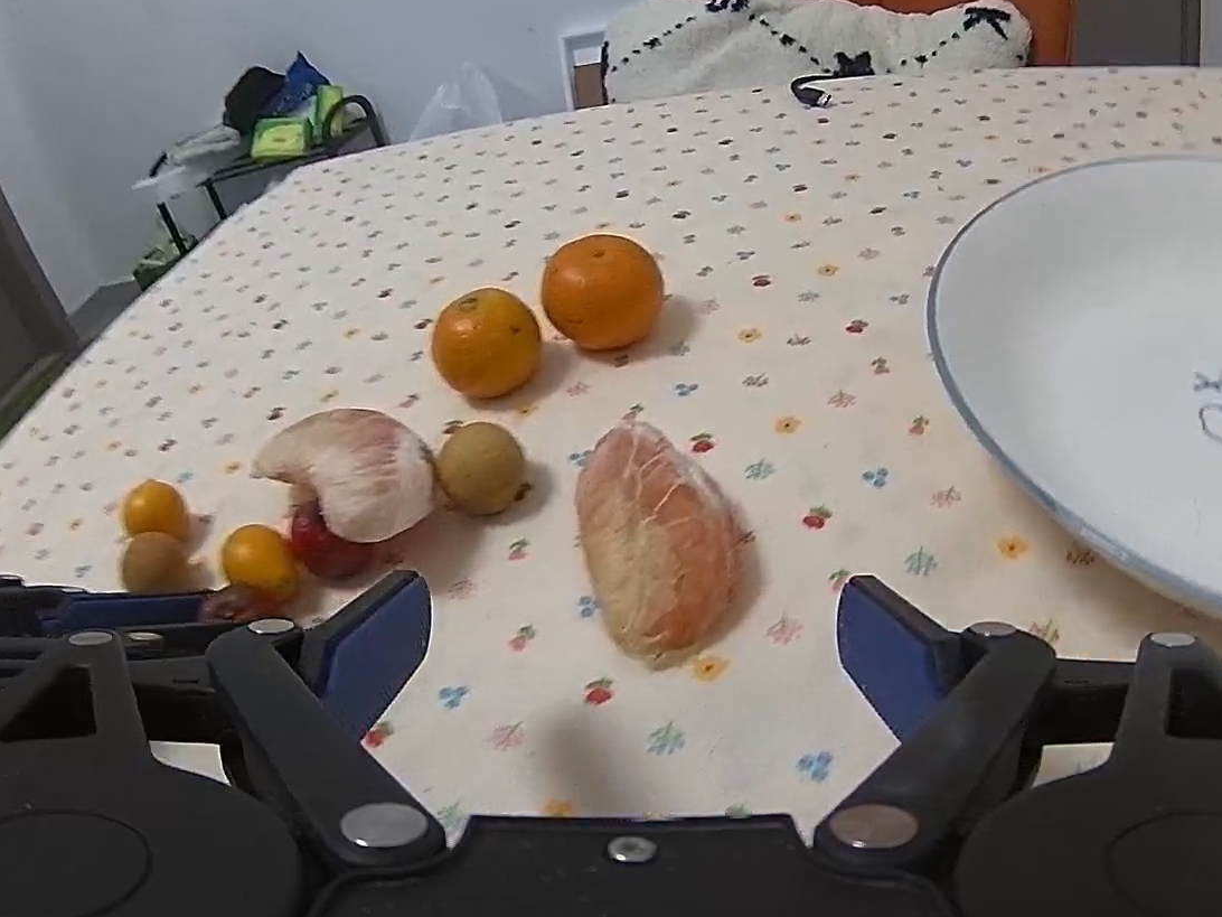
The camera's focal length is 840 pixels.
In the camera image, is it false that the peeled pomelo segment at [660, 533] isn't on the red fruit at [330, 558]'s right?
yes
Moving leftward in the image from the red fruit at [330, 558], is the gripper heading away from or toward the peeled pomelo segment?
away from
